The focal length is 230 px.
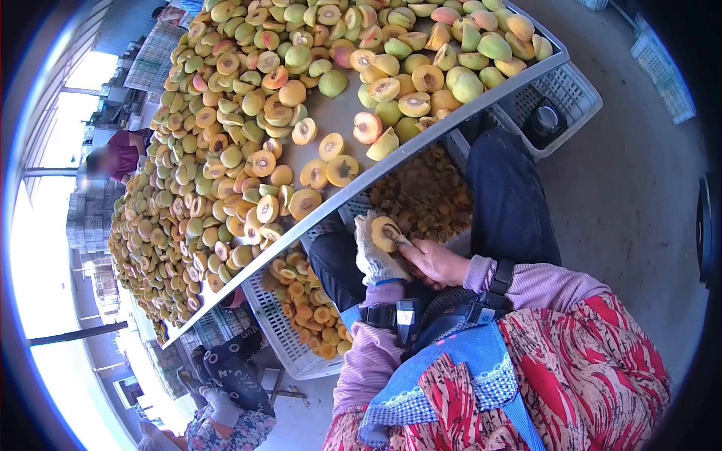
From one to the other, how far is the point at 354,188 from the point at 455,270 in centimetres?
20.9

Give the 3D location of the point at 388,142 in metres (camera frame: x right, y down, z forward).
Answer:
(0.041, -0.145, 0.357)

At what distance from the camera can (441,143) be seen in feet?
2.354

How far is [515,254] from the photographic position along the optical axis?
0.284m

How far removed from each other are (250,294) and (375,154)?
0.688m

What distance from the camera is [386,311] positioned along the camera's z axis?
338 mm

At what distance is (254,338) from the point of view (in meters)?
0.846

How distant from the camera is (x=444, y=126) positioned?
0.317 m

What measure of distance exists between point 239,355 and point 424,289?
82.6 cm

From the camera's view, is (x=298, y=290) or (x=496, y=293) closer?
(x=496, y=293)

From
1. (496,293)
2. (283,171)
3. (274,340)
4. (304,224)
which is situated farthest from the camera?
(274,340)

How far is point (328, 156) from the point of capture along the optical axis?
0.412 meters

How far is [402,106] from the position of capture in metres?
0.363

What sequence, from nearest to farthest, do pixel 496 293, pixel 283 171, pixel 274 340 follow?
pixel 496 293
pixel 283 171
pixel 274 340

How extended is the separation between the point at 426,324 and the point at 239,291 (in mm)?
761

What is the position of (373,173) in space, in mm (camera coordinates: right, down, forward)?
(16, -94, 364)

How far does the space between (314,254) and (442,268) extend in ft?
0.736

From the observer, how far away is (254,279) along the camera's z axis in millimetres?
805

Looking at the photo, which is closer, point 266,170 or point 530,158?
point 530,158

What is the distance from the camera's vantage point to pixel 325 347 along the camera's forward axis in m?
0.757

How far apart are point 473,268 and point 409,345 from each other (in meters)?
0.148

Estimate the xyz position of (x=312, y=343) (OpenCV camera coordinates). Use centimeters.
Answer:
(-19.9, 43.2, 80.4)
